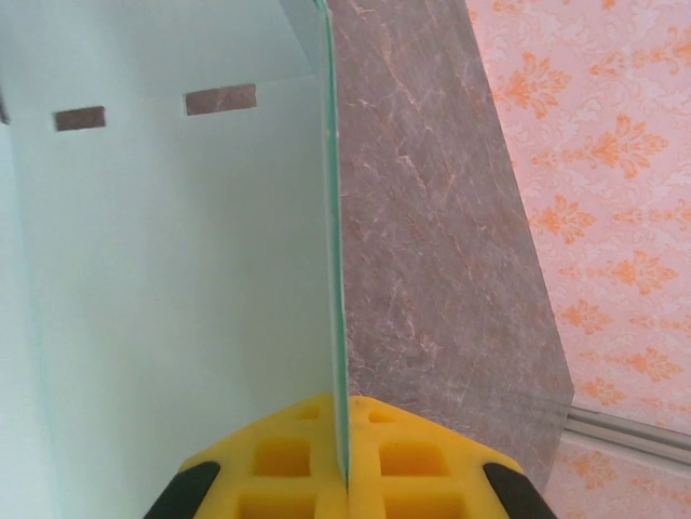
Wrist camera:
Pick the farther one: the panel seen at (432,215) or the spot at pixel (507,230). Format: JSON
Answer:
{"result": "spot at pixel (507,230)"}
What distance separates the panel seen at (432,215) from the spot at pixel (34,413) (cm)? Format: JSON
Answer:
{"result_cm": 25.9}
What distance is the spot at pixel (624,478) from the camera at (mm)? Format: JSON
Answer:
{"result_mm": 547}
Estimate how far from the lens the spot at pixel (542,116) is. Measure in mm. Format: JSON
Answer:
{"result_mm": 381}
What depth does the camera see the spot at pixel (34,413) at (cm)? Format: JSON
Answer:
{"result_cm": 14.0}
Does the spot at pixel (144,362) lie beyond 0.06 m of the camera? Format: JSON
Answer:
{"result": true}
